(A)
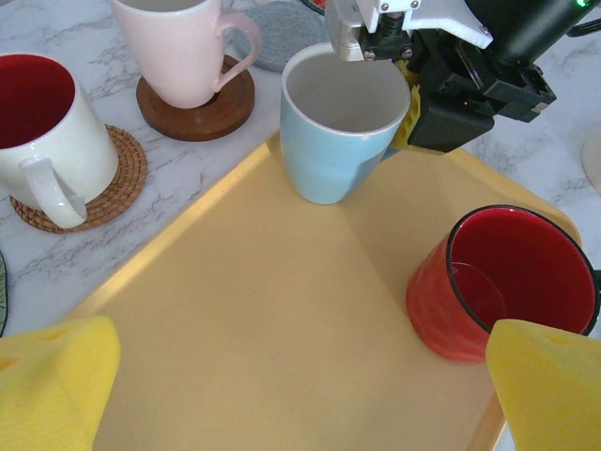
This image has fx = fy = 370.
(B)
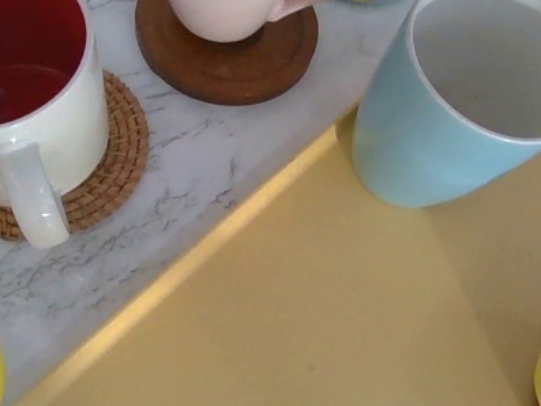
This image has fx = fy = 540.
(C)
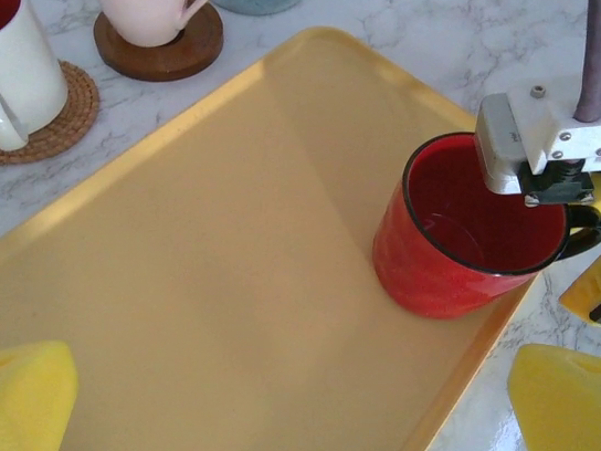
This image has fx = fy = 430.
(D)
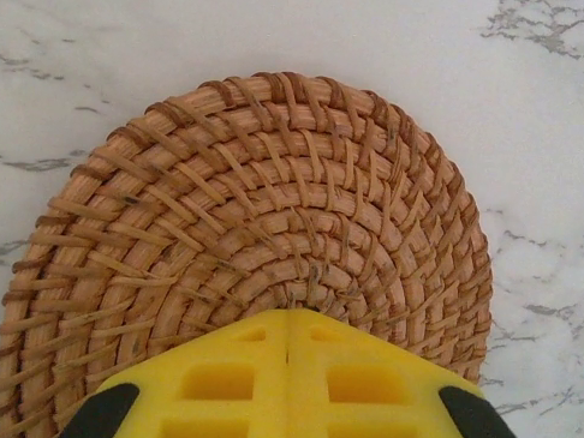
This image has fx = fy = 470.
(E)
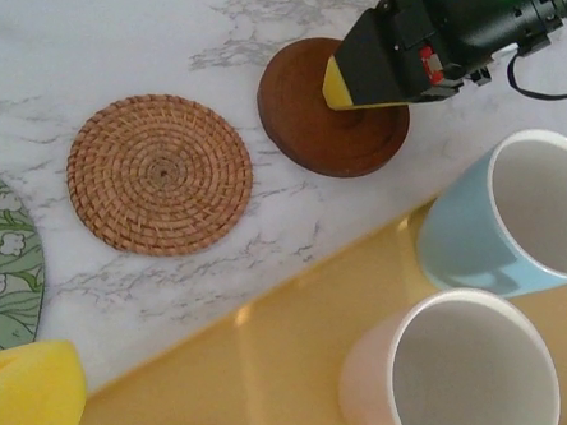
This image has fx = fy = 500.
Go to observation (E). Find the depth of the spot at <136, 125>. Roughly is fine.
About 0.32 m from the camera.
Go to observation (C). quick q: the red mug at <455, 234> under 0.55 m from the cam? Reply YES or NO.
YES
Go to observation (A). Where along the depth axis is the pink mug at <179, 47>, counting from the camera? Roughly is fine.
The depth is 0.27 m.
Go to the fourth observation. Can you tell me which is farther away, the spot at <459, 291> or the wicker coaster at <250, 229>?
The spot at <459, 291> is further away.
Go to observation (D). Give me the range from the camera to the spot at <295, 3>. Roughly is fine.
0.09 m.
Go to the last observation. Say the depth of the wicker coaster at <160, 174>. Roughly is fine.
Roughly 0.31 m.
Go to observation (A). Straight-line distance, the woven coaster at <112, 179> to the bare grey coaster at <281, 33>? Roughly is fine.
~0.24 m
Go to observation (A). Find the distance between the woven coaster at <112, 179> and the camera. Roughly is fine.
Roughly 0.30 m.
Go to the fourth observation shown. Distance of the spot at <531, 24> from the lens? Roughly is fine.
Around 0.12 m.
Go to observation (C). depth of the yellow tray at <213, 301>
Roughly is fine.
The camera is 0.27 m from the yellow tray at <213, 301>.
